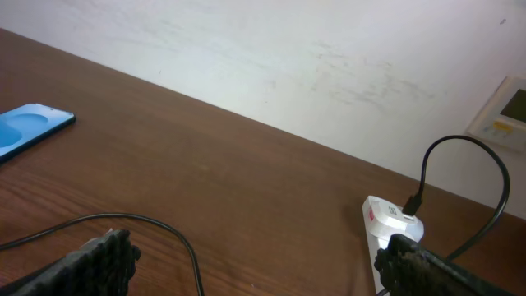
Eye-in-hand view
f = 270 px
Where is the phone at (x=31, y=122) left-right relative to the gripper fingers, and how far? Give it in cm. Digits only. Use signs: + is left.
+33
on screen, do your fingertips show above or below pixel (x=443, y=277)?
above
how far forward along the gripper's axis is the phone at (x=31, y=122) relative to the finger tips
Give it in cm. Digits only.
29
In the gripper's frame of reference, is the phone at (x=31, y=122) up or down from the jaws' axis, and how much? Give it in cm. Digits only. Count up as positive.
-5
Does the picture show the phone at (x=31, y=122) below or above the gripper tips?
above
